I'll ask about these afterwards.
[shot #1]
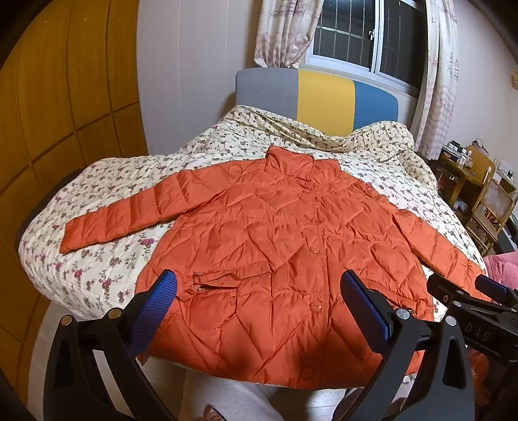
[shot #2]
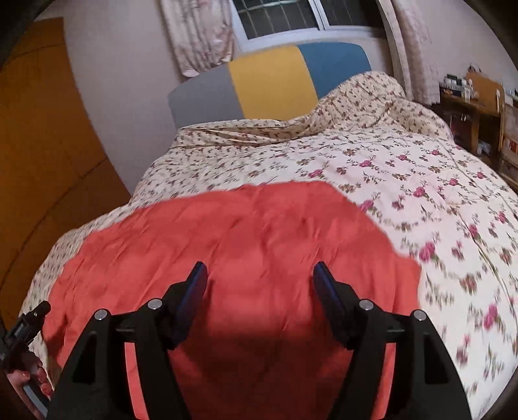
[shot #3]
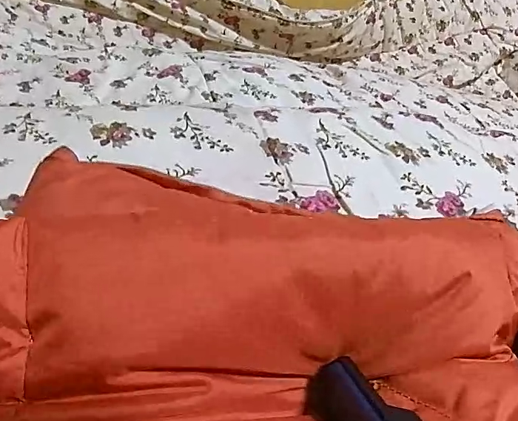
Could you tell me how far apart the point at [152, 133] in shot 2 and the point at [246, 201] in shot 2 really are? About 1499 mm.
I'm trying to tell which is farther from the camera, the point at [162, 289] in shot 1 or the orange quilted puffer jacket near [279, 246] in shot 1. The orange quilted puffer jacket near [279, 246] in shot 1.
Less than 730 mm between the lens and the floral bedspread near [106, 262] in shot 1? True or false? True.
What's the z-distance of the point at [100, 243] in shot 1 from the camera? About 350 mm.
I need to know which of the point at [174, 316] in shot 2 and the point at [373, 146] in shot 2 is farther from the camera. The point at [373, 146] in shot 2.
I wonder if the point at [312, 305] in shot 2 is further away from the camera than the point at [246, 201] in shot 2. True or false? False.
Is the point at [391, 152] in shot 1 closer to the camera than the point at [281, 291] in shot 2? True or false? False.
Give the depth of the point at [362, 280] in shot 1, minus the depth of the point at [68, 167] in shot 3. 152 mm.
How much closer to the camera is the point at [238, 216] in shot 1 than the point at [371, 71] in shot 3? 278 mm.
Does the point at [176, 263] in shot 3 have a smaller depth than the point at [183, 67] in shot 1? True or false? True.
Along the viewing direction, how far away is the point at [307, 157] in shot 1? About 563 mm.
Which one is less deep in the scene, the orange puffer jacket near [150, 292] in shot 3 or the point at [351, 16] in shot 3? The orange puffer jacket near [150, 292] in shot 3.
